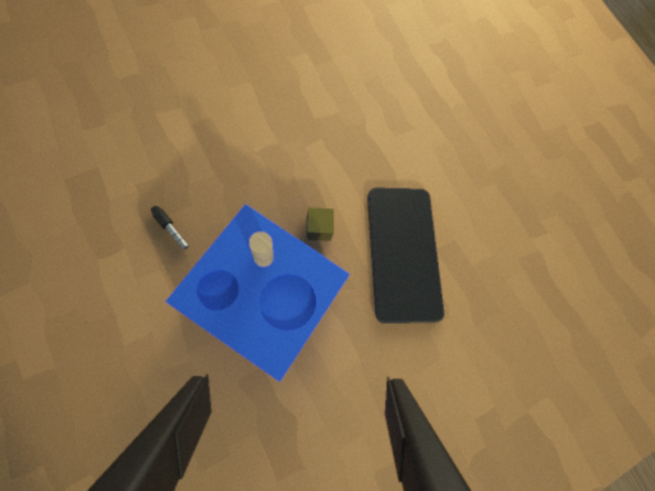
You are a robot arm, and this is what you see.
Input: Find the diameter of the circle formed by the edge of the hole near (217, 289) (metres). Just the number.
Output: 0.03
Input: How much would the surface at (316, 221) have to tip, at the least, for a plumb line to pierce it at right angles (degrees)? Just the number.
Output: 0
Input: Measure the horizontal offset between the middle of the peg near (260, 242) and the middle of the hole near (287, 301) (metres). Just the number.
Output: 0.04
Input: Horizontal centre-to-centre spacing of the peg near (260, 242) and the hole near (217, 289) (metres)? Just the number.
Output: 0.04
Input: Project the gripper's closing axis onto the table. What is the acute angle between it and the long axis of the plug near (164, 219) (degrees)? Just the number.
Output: 48
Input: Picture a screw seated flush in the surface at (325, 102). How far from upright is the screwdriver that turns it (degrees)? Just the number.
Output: 0
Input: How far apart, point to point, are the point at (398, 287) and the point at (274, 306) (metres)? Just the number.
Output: 0.13
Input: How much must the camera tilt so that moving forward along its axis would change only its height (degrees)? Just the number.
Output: 18
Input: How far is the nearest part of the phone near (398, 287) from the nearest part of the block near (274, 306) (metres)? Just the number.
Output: 0.03
